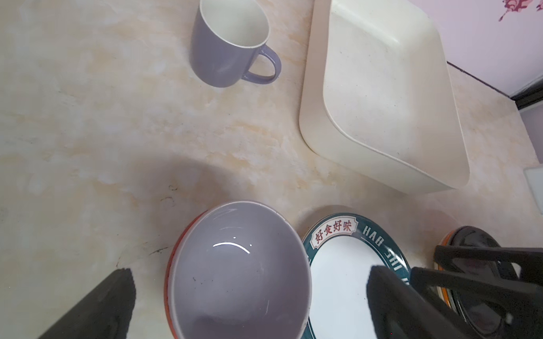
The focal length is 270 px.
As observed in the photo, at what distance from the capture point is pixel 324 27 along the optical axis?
39.3cm

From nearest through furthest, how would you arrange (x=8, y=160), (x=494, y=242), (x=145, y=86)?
(x=8, y=160) → (x=145, y=86) → (x=494, y=242)

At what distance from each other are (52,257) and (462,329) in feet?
1.065

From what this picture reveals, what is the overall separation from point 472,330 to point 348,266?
145 millimetres

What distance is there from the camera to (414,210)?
1.474 ft

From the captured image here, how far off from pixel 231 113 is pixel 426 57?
435mm

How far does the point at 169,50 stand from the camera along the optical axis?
332mm

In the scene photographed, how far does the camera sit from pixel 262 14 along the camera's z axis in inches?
12.18

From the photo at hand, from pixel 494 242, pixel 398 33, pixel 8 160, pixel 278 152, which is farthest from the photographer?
pixel 398 33

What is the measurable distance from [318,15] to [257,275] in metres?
0.397

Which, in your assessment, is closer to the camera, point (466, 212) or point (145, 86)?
point (145, 86)

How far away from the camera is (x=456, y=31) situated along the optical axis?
657 millimetres

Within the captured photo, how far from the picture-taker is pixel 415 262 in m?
0.413

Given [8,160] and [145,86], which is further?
[145,86]

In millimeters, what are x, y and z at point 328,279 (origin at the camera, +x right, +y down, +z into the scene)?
(65, 119, 339)

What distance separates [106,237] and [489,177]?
67.7cm

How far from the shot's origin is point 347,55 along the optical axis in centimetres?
50.0

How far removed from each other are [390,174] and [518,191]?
411mm

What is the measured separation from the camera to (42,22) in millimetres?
268

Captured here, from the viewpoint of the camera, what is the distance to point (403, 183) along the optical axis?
402 mm

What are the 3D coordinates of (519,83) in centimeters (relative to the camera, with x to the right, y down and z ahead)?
(69.2, -23.0, 78.9)

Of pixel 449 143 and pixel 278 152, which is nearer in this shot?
pixel 278 152

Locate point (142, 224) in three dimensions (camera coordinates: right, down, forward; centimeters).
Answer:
(-13.0, 5.0, 26.2)
